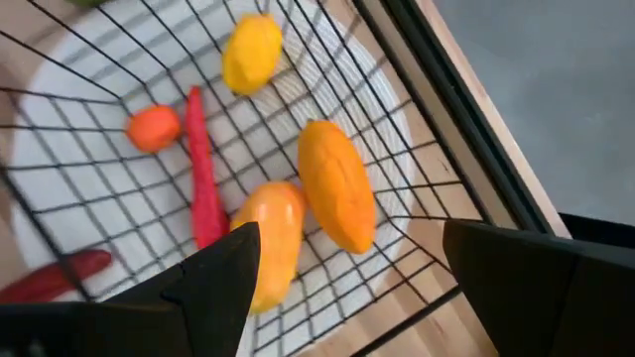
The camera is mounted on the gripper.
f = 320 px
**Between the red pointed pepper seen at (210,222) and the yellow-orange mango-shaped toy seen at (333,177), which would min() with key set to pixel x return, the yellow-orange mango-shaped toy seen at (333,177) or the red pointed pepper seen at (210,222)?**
The red pointed pepper.

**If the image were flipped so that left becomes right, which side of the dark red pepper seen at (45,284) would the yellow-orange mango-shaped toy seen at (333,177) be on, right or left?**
Left.

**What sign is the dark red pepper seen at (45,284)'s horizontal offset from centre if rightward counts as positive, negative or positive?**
Negative.

